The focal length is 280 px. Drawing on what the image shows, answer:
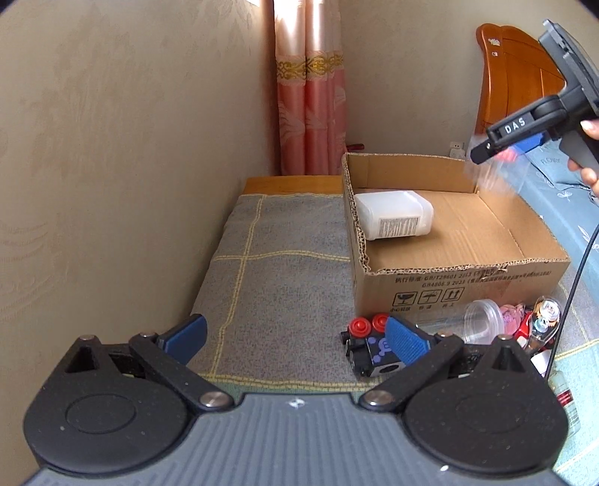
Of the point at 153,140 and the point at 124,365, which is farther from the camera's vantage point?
the point at 153,140

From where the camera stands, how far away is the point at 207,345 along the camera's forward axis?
0.253m

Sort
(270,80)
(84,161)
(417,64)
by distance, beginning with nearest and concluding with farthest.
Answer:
1. (84,161)
2. (270,80)
3. (417,64)

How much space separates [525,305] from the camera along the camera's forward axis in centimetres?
23.8

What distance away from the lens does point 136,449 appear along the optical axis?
3.8 cm

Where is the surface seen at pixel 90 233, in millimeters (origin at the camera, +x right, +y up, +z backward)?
(-142, 12, -155)

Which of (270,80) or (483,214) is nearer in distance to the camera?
(483,214)

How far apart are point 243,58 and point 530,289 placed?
22.61 inches

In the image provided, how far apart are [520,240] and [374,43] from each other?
1.164 meters

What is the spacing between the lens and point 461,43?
87.8 centimetres

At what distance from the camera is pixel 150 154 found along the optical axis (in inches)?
8.64

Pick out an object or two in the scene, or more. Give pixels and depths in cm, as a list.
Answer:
- grey mat (285,262): 32.5 cm
- white bottle (393,215): 29.9 cm

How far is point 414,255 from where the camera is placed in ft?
1.004

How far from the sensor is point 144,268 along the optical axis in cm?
22.3

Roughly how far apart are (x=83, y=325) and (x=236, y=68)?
457 millimetres

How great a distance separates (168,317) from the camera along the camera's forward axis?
0.257 m

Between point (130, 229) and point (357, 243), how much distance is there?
0.645 ft

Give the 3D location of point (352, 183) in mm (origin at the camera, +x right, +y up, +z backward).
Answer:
(89, 105, -421)
